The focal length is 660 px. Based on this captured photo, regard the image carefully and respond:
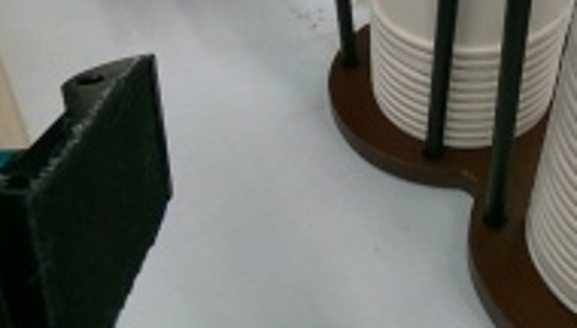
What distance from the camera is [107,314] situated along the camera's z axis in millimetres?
90

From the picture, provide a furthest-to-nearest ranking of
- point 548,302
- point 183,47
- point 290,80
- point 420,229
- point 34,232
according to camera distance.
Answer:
point 183,47 > point 290,80 > point 420,229 > point 548,302 > point 34,232

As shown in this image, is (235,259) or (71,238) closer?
(71,238)

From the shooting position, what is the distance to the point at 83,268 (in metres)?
0.08

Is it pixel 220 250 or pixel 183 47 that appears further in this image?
pixel 183 47

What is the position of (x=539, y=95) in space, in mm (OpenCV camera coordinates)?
(96, -26, 245)

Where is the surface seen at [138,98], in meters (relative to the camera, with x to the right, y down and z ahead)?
(-0.022, -0.010, 0.101)

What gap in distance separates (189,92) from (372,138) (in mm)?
95

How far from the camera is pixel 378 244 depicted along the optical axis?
0.24m

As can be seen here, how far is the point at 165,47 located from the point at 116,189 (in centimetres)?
25.5

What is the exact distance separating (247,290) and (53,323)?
0.544 feet

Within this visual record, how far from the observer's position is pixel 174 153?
0.29 meters

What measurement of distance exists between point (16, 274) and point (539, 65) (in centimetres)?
20.4

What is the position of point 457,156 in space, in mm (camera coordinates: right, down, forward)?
(66, -3, 251)

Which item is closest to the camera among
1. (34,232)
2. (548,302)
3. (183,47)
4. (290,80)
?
(34,232)

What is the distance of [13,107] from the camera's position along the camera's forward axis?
32.2 cm

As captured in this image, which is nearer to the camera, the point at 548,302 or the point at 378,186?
the point at 548,302

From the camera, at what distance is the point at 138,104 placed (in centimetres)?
10.1

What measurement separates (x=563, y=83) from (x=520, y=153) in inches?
3.12

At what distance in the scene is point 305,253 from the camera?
0.805 ft

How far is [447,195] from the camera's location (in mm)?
254

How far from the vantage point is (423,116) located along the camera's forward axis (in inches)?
9.75

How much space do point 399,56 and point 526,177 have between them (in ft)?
0.22
